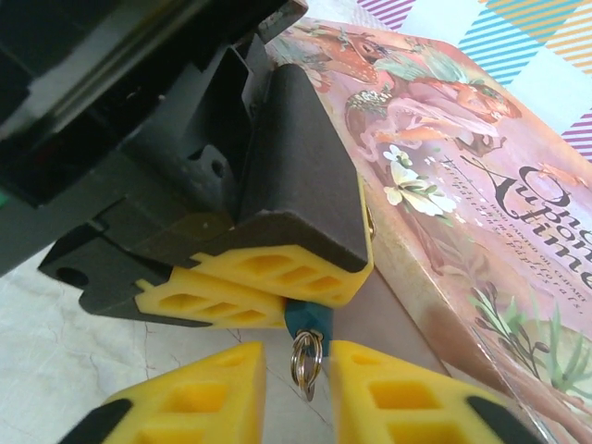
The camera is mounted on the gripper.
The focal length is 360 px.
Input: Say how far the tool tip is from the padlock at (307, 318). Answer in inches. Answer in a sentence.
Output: From the end effector fingertips to the padlock at (307, 318) it is 0.5in.
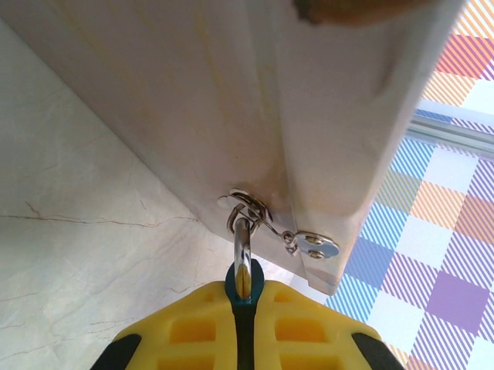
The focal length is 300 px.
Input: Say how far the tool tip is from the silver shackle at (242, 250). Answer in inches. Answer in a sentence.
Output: From the end effector fingertips to the silver shackle at (242, 250) it is 0.7in.
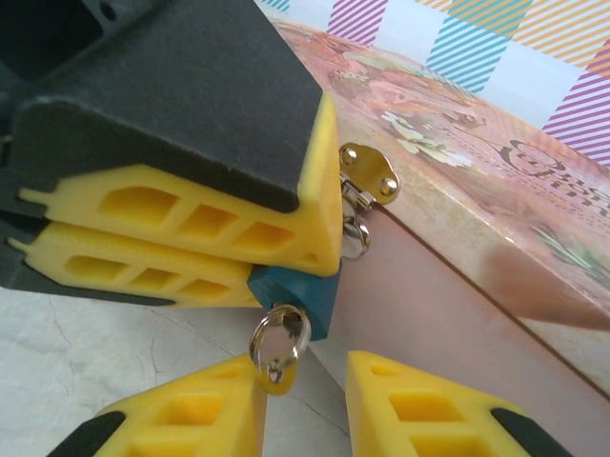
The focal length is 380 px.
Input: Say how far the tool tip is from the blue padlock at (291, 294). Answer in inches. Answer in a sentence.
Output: From the end effector fingertips to the blue padlock at (291, 294) it is 0.9in.
